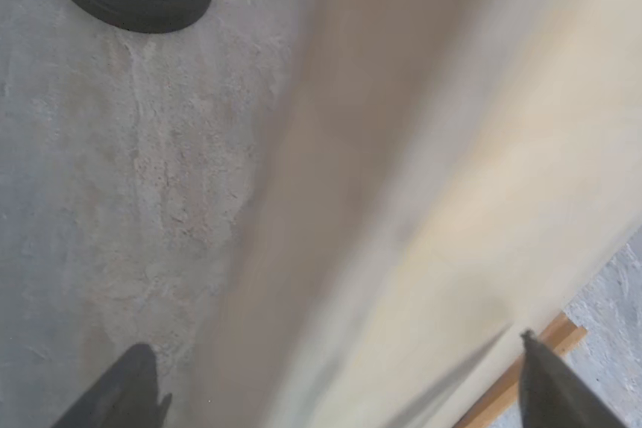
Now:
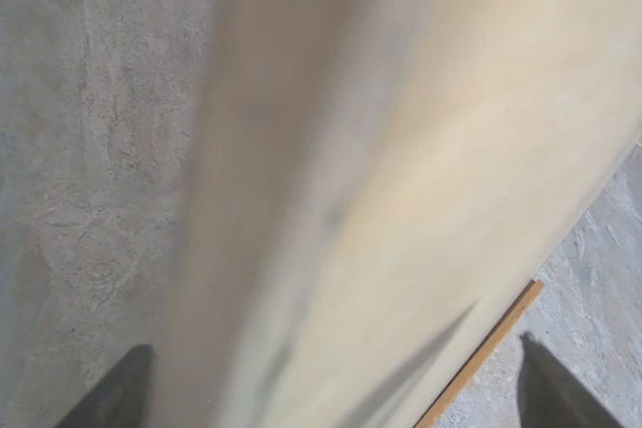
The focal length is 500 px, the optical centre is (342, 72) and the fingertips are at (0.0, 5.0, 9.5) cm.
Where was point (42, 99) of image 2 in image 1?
[98, 171]
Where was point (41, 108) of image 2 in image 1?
[97, 180]
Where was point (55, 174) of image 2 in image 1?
[113, 247]
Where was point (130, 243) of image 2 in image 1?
[187, 313]
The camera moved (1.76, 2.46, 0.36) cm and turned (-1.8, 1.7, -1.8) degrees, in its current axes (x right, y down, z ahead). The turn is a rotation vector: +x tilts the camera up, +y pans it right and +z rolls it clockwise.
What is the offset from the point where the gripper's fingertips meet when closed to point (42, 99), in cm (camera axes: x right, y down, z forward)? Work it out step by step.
Match in image 1: (98, 171)
Lens distortion: small, but non-square pixels can throw off triangulation
Depth by eye: about 27.0 cm
Right of the camera: about -16.1 cm
Down from the camera: about 1.3 cm
From the fingertips = (right, down, depth) - fingertips = (-16.1, 1.3, 27.0) - (0.0, 5.0, 9.5) = (-16.1, -3.7, 17.5) cm
Would closing now pinch that exact spot? no
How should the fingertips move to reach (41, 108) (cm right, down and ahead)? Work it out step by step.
Match in image 1: (97, 180)
Lens distortion: small, but non-square pixels can throw off triangulation
Depth by eye: about 26.7 cm
Right of the camera: about -16.0 cm
Down from the camera: about 1.7 cm
From the fingertips = (right, down, depth) - fingertips = (-16.0, 1.7, 26.7) - (0.0, 5.0, 9.5) = (-16.0, -3.3, 17.2) cm
Would closing now pinch that exact spot? no
